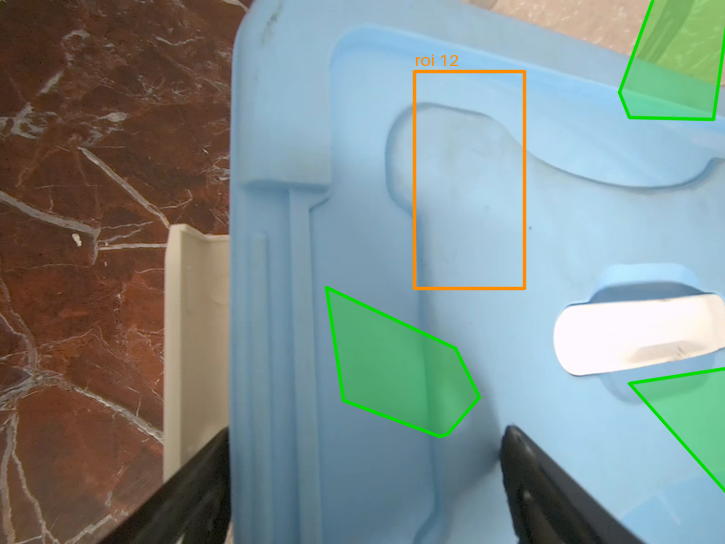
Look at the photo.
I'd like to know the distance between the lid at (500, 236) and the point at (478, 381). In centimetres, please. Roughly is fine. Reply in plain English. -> Roughly 5 centimetres in a straight line.
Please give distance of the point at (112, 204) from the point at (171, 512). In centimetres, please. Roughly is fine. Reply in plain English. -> The distance is about 23 centimetres.
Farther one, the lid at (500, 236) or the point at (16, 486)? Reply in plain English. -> I'd go with the point at (16, 486).
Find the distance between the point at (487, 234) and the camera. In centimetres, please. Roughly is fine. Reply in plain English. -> I'd estimate 10 centimetres.
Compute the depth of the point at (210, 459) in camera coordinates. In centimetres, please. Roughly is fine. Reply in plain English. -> About 8 centimetres.
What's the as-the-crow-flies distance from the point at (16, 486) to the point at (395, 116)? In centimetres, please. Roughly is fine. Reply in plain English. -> It's about 30 centimetres.
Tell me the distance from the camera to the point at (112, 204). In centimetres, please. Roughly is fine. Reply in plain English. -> The point at (112, 204) sits about 23 centimetres away.
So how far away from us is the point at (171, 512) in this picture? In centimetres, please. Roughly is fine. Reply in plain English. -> 7 centimetres.
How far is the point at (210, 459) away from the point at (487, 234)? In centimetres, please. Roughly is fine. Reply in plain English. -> Estimated: 10 centimetres.
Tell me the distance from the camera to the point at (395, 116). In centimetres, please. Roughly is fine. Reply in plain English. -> It's about 10 centimetres away.
